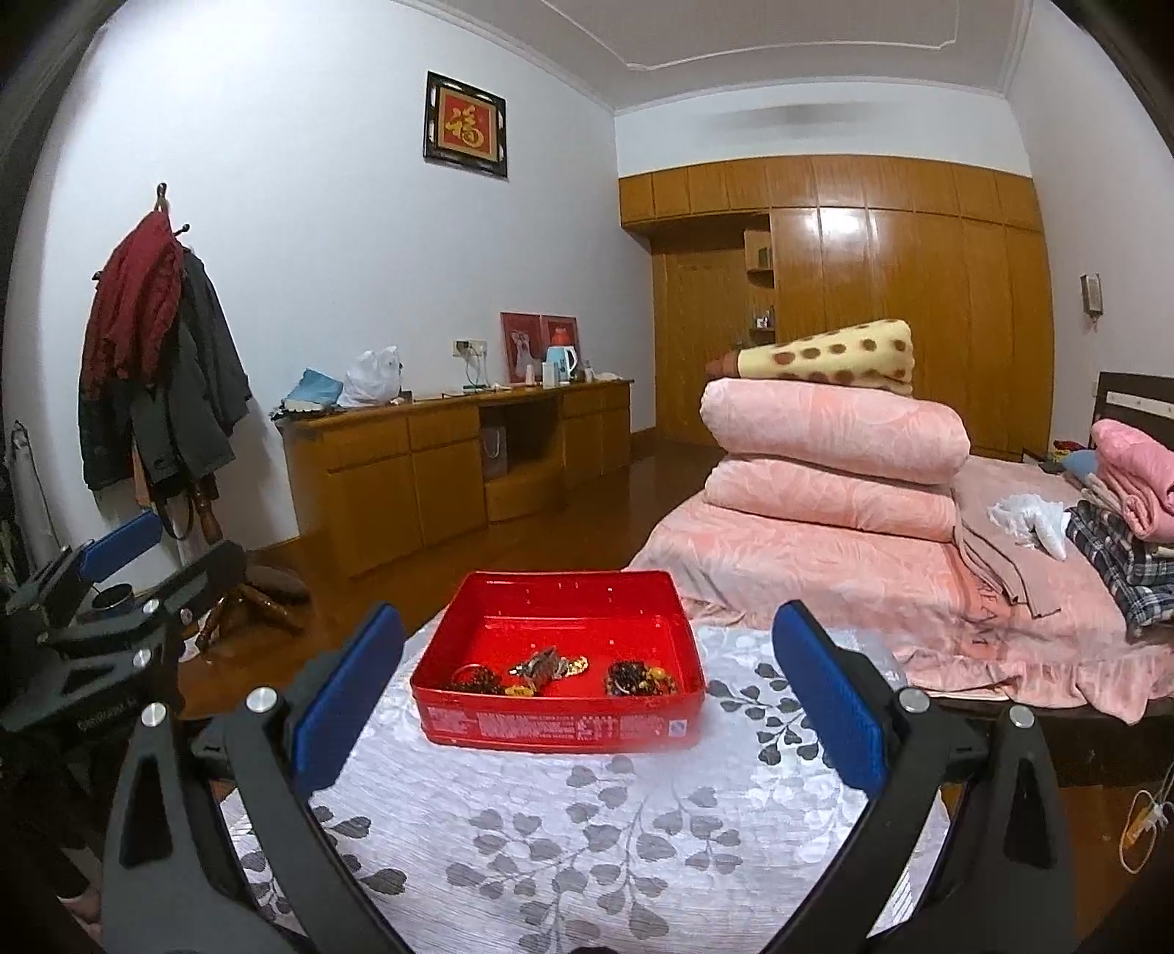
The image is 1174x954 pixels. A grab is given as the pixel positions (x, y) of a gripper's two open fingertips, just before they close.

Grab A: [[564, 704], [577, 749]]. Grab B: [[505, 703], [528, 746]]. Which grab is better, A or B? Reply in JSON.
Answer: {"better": "A", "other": "off_balance"}

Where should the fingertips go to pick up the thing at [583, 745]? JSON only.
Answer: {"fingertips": [[672, 691], [713, 677]]}

